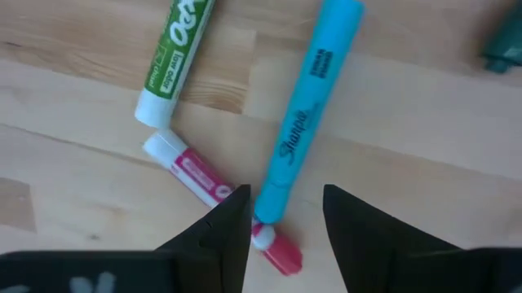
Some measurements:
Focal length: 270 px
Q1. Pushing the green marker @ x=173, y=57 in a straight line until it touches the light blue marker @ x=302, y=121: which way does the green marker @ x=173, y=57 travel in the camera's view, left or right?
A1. Right

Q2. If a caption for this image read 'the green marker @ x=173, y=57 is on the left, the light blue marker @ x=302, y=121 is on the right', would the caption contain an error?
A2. No

